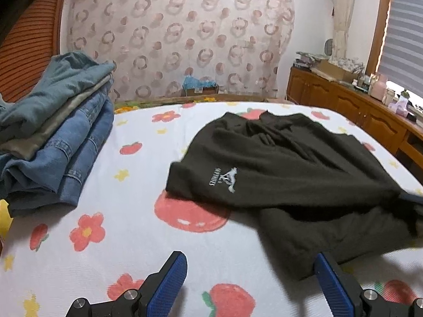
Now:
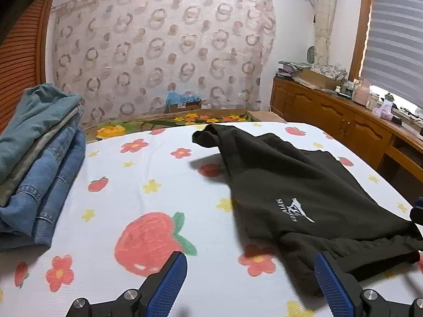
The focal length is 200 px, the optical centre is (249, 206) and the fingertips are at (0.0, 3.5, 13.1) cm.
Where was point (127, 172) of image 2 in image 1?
[162, 138]
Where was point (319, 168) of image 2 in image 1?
[346, 149]
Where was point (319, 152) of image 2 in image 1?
[345, 135]
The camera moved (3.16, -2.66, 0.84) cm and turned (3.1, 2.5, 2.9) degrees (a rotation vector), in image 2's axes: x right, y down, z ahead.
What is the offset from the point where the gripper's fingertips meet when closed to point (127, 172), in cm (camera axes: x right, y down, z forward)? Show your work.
In image 1: (162, 138)
Lens distortion: too large to triangulate
Estimated depth ≈ 23.4 cm
Right of the camera ≈ -16.7 cm
Down from the camera ≈ -4.7 cm
Offset = (right, down, depth) − fingertips = (-16.7, -4.7, 23.4) − (0.0, 3.5, 13.1) = (-16.7, -8.2, 10.3) cm
Would the fingertips close on that exact spot? no
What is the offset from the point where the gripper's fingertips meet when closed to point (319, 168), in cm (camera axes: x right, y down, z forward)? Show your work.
In image 1: (346, 149)
Lens distortion: too large to triangulate
Estimated depth ≈ 24.1 cm
Right of the camera ≈ 8.9 cm
Down from the camera ≈ -4.8 cm
Offset = (right, down, depth) − fingertips = (8.9, -4.8, 24.1) − (0.0, 3.5, 13.1) = (8.9, -8.3, 11.0) cm
Would the fingertips close on that exact spot? no
